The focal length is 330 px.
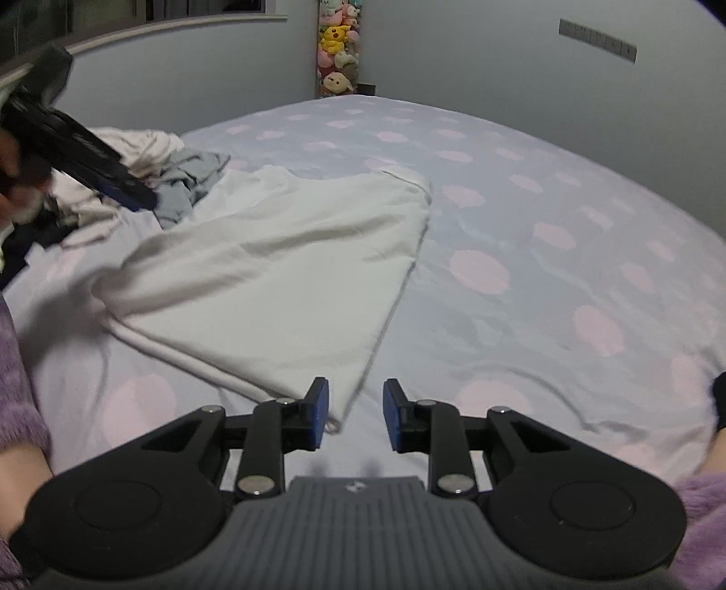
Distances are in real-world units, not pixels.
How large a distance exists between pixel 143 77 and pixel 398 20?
1.434 meters

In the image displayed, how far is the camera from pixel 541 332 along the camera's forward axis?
0.934 feet

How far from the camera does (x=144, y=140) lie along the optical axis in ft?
1.583

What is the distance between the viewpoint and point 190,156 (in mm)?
513

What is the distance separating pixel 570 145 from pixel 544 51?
1.716 feet

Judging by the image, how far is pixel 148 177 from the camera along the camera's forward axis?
1.578 ft

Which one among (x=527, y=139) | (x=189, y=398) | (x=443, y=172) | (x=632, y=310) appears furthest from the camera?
(x=527, y=139)

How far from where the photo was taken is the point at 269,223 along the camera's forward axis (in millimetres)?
369

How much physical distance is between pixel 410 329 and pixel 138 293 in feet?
0.835

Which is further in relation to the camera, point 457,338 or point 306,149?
point 306,149

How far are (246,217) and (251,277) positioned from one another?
0.090m

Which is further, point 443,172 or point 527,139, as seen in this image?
point 527,139

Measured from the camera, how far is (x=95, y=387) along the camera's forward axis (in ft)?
0.716

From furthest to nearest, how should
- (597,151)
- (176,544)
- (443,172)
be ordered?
(597,151)
(443,172)
(176,544)

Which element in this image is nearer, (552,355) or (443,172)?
(552,355)

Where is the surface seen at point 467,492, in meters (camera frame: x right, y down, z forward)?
(0.020, 0.035, 0.053)

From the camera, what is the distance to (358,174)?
18.05 inches

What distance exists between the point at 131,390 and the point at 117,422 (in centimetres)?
3.1

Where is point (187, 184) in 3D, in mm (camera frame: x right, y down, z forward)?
(-270, -187, 467)

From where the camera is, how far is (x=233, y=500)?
53 mm

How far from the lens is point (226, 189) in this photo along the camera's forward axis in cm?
40.8

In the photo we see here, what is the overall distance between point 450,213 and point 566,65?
1557mm

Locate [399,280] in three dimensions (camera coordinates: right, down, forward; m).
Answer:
(0.041, -0.021, 0.327)
